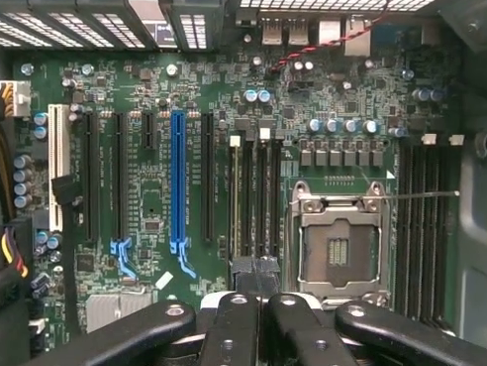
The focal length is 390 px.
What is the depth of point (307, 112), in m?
0.284
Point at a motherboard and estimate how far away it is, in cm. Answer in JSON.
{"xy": [209, 161], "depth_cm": 27.5}
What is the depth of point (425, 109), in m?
0.288
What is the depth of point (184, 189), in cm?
27.8
